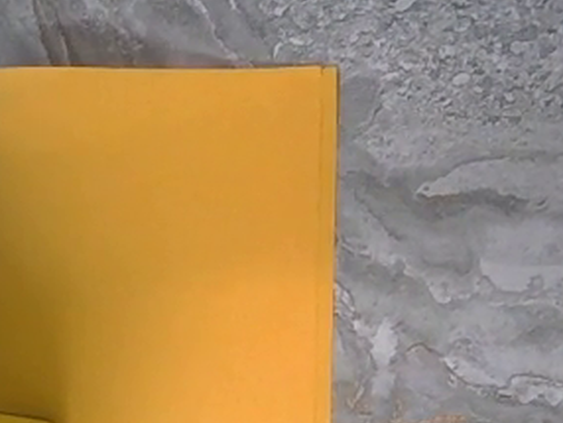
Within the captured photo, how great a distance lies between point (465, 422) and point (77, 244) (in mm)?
100

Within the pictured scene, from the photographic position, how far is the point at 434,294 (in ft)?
0.516

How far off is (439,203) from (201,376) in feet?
0.222

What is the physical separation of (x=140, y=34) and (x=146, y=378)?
83 mm

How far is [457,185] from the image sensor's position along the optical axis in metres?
0.156

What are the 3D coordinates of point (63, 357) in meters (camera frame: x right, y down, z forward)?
(-0.052, 0.035, 0.188)

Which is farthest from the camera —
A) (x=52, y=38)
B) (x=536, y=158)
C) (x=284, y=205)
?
(x=52, y=38)

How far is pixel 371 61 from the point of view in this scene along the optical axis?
16.5 cm

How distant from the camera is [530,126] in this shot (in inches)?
5.88

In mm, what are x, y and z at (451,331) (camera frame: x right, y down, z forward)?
(35, 25, 155)

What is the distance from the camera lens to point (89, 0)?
0.201m

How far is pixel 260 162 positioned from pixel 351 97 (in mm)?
25

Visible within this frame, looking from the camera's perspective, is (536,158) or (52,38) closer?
(536,158)

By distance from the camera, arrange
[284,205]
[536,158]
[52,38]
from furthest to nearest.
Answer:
[52,38] → [284,205] → [536,158]

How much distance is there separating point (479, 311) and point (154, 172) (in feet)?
0.269

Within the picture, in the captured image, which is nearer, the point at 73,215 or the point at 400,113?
the point at 400,113

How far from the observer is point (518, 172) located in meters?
0.150

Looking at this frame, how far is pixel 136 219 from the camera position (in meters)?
0.185

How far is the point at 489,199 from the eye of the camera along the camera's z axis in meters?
0.153

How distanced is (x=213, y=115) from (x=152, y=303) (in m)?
0.046

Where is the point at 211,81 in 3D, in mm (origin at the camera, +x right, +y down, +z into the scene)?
(-16, -30, 182)

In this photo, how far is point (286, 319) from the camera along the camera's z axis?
17.1cm

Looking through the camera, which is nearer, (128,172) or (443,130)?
(443,130)
